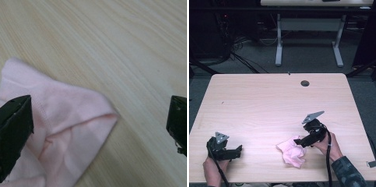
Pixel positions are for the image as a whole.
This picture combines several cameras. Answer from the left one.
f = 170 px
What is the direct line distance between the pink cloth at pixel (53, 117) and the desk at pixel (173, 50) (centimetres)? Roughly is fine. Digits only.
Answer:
13
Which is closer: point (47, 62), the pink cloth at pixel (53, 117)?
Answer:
pink cloth at pixel (53, 117)
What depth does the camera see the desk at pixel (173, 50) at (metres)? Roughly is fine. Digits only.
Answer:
0.16
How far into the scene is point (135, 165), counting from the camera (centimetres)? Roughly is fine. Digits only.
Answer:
13
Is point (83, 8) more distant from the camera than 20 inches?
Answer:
no
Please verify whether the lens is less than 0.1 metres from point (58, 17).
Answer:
no
